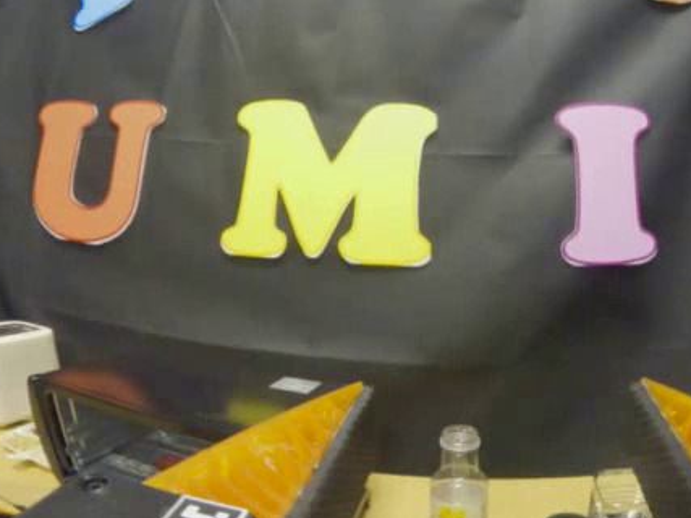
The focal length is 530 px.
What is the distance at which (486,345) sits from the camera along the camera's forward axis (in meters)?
0.770

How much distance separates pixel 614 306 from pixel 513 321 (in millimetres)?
164

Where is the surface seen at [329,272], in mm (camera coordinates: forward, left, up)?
(821, 26, -25)

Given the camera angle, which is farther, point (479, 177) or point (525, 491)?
point (479, 177)

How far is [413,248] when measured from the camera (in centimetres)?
79.5

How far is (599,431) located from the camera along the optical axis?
735 mm

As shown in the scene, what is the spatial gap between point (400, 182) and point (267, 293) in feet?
0.972

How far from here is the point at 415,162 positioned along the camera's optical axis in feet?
2.614

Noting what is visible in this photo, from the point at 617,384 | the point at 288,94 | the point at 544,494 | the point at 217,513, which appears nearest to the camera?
the point at 217,513

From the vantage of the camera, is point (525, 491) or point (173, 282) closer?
point (525, 491)

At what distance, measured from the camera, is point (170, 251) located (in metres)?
0.870

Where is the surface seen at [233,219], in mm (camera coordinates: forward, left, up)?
(852, 188, 69)

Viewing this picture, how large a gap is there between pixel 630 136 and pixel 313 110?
1.740 feet

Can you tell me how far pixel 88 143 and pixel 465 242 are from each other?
732mm

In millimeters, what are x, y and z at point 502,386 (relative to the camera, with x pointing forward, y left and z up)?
(767, -234, -232)

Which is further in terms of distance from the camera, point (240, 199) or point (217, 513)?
point (240, 199)

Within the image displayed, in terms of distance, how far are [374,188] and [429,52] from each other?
0.279m

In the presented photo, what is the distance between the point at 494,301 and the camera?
30.16 inches

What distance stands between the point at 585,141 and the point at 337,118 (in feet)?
1.339

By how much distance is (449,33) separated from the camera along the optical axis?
0.789 meters

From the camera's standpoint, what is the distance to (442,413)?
2.577ft

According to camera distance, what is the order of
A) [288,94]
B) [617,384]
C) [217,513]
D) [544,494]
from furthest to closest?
[288,94]
[617,384]
[544,494]
[217,513]

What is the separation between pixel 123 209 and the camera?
0.884m
